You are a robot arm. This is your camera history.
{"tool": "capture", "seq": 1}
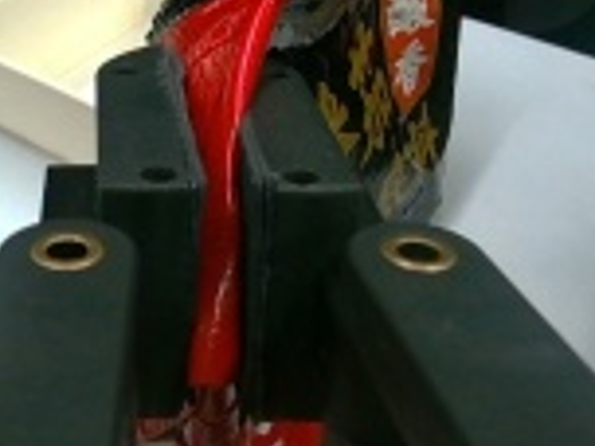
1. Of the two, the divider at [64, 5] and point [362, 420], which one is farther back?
the divider at [64, 5]
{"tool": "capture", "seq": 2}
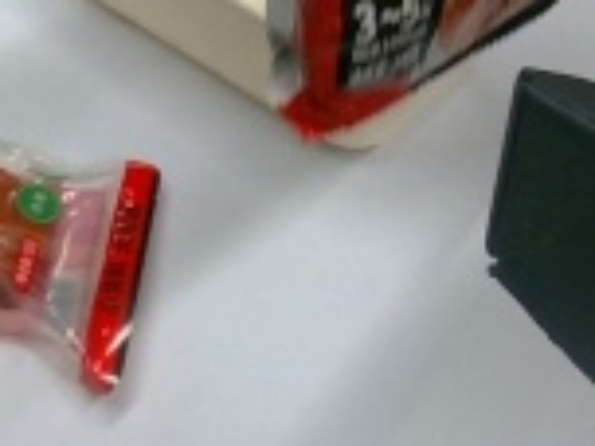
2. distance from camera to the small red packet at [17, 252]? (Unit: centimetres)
28.3 cm
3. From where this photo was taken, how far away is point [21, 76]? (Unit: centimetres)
37.5 cm
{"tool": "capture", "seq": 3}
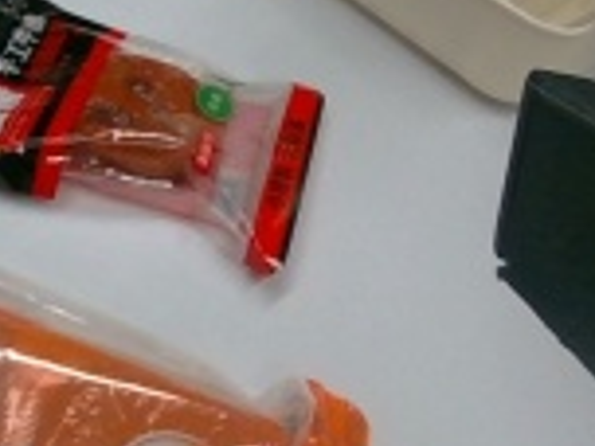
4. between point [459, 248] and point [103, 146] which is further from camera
point [459, 248]
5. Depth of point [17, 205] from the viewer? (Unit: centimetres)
29.5 cm
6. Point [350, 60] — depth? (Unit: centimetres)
40.8 cm
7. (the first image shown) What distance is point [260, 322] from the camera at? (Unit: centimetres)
8.8 cm
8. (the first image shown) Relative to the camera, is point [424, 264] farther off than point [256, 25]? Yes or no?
no
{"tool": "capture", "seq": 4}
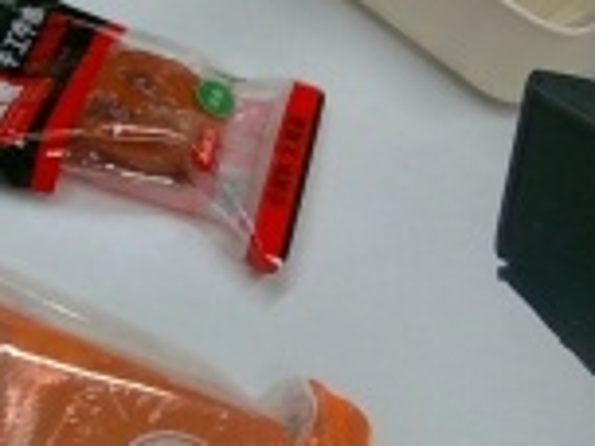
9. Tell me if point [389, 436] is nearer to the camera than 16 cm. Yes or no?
no
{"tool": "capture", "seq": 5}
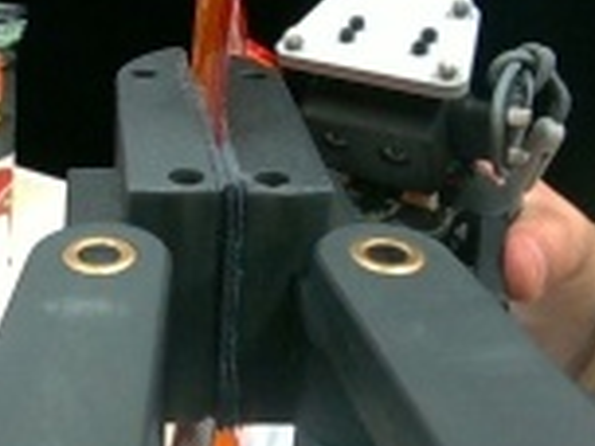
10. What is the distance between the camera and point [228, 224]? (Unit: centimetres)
9.0 cm
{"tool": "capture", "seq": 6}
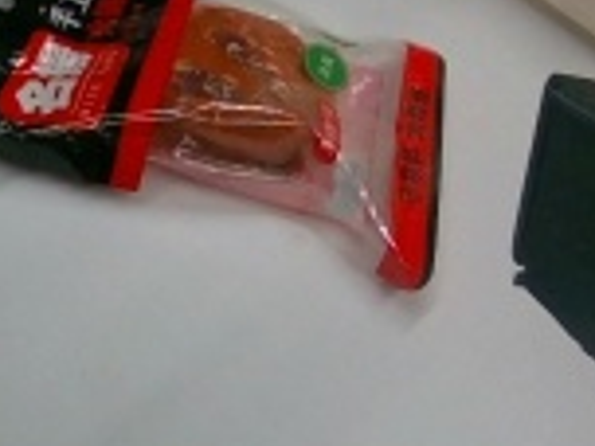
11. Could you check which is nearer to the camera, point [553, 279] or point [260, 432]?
point [553, 279]
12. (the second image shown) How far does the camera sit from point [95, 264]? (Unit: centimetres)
30.1 cm
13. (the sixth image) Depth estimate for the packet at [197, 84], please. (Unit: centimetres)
24.9 cm
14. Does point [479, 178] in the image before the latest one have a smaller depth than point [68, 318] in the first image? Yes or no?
no
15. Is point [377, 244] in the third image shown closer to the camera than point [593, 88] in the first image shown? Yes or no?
yes
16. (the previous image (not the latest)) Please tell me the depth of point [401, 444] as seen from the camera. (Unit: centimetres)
6.5 cm
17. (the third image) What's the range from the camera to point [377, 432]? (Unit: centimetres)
28.2 cm
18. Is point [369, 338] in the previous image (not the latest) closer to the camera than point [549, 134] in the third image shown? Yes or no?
yes
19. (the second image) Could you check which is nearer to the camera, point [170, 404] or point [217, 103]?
point [170, 404]
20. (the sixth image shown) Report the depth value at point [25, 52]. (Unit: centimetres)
24.5 cm
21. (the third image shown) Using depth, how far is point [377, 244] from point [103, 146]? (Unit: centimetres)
11.1 cm
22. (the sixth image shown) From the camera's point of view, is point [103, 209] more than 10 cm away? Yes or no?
yes
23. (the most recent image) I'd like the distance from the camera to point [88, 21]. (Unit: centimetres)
26.7 cm
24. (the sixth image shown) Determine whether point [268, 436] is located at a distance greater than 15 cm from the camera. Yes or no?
yes
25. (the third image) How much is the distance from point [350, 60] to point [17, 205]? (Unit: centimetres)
18.2 cm
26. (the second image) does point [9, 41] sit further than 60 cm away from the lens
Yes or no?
no
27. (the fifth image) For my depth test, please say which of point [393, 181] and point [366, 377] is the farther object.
point [393, 181]
